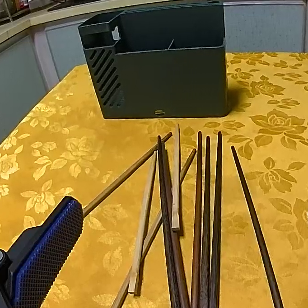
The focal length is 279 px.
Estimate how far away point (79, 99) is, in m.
0.526
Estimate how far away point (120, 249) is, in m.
0.248
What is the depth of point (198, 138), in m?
0.383
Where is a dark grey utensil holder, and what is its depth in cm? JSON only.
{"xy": [162, 60], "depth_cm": 38.0}
